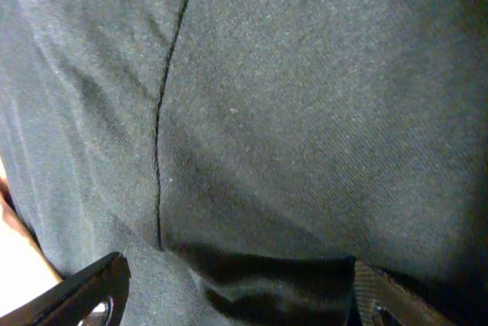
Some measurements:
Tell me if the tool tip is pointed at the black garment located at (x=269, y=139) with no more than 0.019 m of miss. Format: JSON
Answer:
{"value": false}
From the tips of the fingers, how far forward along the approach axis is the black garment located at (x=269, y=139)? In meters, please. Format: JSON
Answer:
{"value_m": 0.012}
